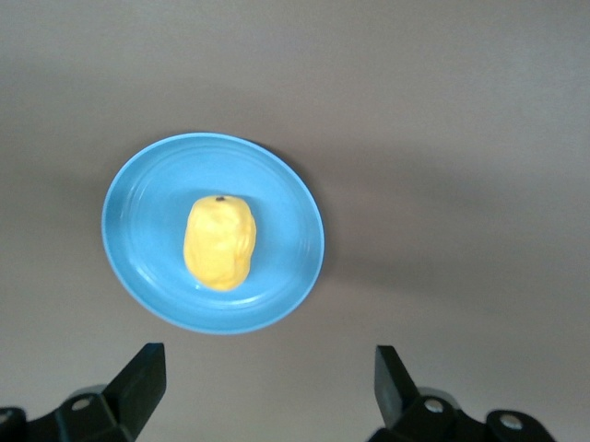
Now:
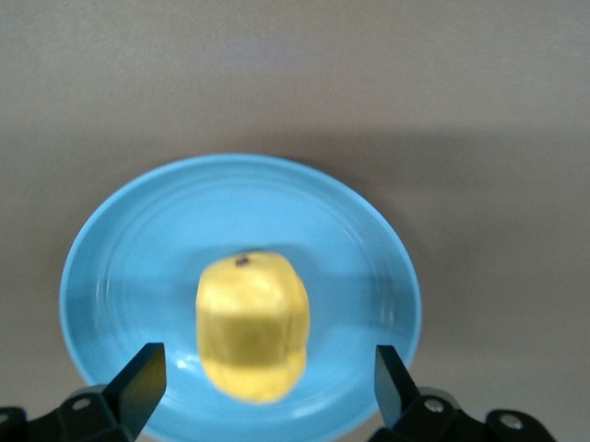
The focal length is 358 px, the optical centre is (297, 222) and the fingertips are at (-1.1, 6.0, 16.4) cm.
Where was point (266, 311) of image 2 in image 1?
[228, 229]
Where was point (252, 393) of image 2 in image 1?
[211, 279]
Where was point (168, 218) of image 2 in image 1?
[180, 165]
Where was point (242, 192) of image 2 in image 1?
[229, 159]
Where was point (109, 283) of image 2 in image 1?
[136, 195]
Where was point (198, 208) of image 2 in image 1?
[200, 163]
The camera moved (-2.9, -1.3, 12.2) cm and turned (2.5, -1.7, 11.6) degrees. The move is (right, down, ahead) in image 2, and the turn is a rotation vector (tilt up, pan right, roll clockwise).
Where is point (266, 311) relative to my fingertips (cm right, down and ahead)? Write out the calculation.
Match in image 1: (228, 229)
Lens distortion: small
Without the rotation = (228, 229) rotated by (-2.5, 1.7, -11.6) degrees = (243, 257)
Disparity in y = 257 - 311 = -54 px
Pixels from centre = 257 - 222 = 35 px
Depth = (focal length * move down - pixels from centre * move ahead) / disparity = (358 * (-1.3) - 35 * 12.2) / (-54) = (-465.4 - 427) / (-54) = -892.4 / (-54) = 16.5 cm
Right of the camera = (x - centre x) * depth / focal length = (266 - 297) * 16.5 / 358 = -1.4 cm
Down from the camera = (y - centre y) * depth / focal length = (311 - 222) * 16.5 / 358 = 4.1 cm
From the fingertips = (right, down, depth) - fingertips = (-1.4, 4.1, 16.5) - (-1.1, 6.0, 16.4) = (-0.3, -1.9, 0.1) cm
Between the fingers? no
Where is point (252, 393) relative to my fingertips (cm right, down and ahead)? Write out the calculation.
Match in image 1: (211, 279)
Lens distortion: small
Without the rotation = (211, 279) rotated by (-2.5, 1.7, -11.6) degrees = (236, 310)
Disparity in y = 310 - 393 = -83 px
Pixels from centre = 310 - 222 = 88 px
Depth = (focal length * move down - pixels from centre * move ahead) / disparity = (358 * (-1.3) - 88 * 12.2) / (-83) = (-465.4 - 1073.6) / (-83) = -1539 / (-83) = 18.5 cm
Right of the camera = (x - centre x) * depth / focal length = (252 - 297) * 18.5 / 358 = -2.3 cm
Down from the camera = (y - centre y) * depth / focal length = (393 - 222) * 18.5 / 358 = 8.8 cm
From the fingertips = (right, down, depth) - fingertips = (-2.3, 8.8, 18.5) - (-1.1, 6.0, 16.4) = (-1.2, 2.8, 2.1) cm
Between the fingers? no
